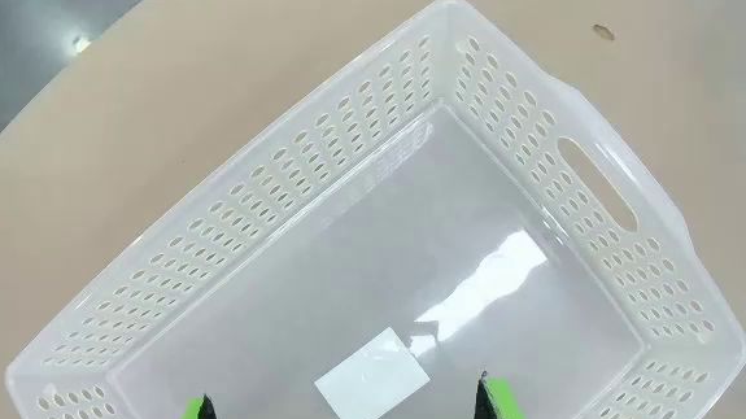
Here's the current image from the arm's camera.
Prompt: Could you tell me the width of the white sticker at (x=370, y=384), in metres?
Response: Approximately 0.036 m.

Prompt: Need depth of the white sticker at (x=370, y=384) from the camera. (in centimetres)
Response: Close to 24.1 cm.

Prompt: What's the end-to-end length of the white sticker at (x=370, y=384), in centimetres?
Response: It's about 5.1 cm long.

